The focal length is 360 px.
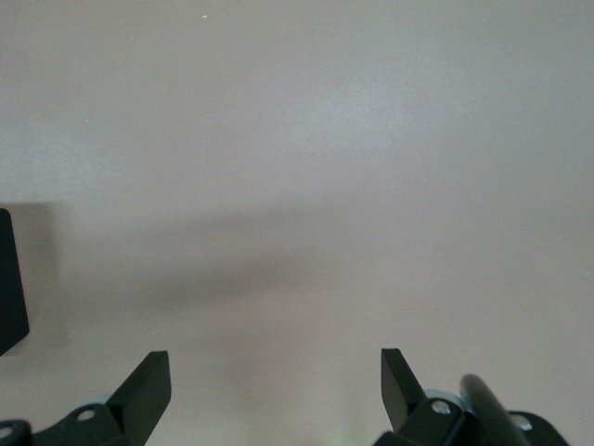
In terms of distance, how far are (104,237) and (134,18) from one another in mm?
334

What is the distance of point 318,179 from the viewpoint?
1.811 ft

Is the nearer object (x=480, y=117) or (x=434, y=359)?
(x=480, y=117)

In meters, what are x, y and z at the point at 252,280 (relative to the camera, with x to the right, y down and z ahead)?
(-0.075, 0.090, 0.581)

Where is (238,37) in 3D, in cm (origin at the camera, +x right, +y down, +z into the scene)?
(-8.9, -27.1, 51.9)

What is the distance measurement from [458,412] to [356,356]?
1.735ft

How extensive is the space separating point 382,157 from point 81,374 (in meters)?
0.627

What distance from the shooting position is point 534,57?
0.513 m

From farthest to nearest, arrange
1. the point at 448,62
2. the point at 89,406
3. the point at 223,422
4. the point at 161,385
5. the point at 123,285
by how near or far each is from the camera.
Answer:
the point at 223,422
the point at 123,285
the point at 448,62
the point at 161,385
the point at 89,406

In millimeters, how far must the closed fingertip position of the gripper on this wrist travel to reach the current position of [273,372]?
485

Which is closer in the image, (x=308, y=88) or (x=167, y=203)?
(x=308, y=88)

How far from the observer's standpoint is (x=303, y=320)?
0.591 m

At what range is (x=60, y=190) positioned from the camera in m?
0.564

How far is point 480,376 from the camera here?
23.72 inches

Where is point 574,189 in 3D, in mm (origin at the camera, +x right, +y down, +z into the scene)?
(422, -54, 545)

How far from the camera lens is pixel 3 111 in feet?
1.785

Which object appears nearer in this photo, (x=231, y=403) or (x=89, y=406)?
(x=89, y=406)

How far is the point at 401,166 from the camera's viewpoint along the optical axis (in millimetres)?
546

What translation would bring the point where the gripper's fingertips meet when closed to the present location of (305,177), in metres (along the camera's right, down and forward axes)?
(0.021, -0.131, 0.388)

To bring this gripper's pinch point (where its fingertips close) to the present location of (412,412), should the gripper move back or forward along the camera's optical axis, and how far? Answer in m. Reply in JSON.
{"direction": "back", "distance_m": 0.051}

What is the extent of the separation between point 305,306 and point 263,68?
1.224 feet

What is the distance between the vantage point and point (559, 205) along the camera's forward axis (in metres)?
0.550

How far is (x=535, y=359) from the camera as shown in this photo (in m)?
0.596

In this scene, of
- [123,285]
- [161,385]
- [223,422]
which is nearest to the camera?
[161,385]

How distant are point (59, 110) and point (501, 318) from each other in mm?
771

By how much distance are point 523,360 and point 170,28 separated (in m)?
0.768

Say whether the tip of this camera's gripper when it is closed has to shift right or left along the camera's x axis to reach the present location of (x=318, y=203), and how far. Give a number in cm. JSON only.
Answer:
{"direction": "right", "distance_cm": 4.1}
